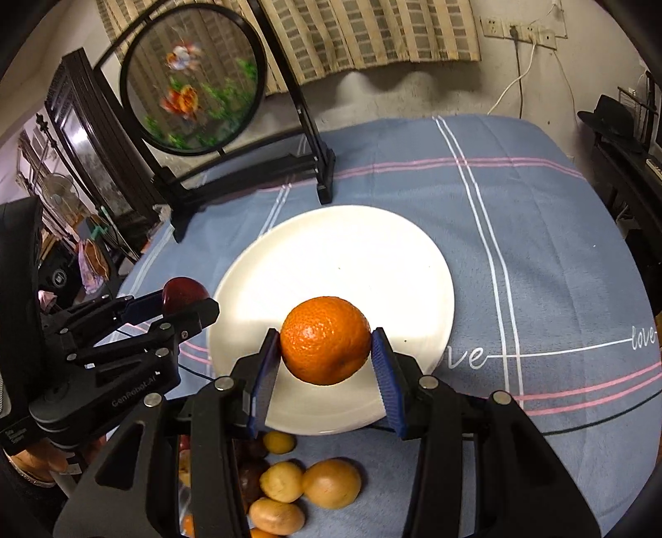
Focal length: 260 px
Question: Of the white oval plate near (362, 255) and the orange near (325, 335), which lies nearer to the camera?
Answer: the orange

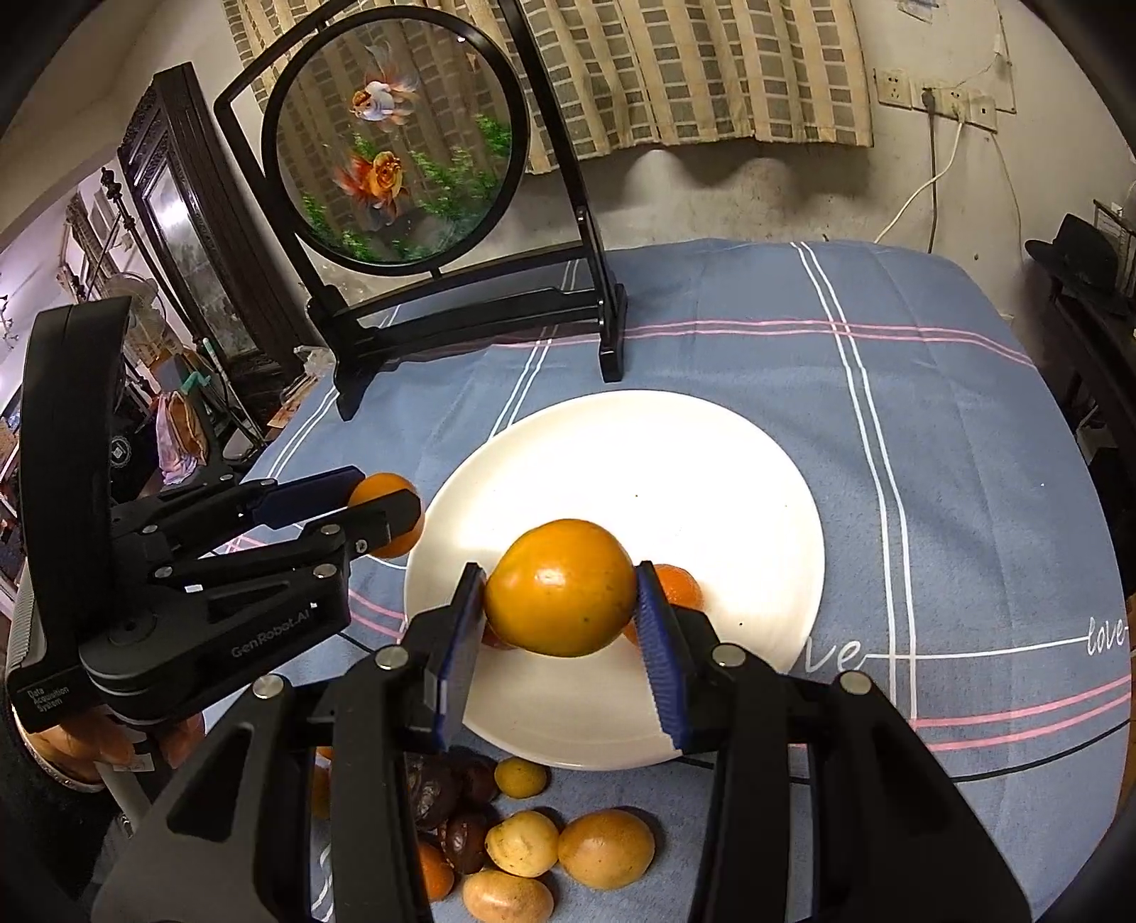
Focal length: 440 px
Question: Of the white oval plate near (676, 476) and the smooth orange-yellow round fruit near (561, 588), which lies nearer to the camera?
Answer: the smooth orange-yellow round fruit

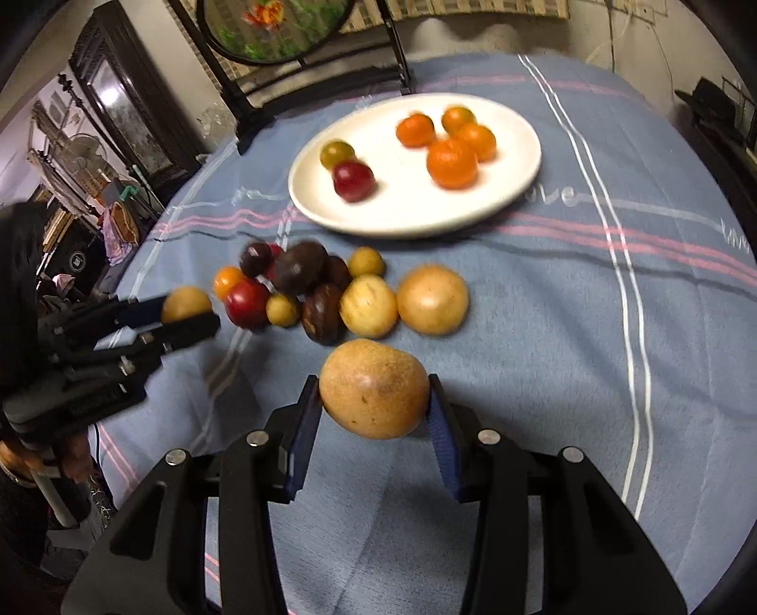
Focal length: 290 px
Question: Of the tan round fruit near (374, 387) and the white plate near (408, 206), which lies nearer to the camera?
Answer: the tan round fruit

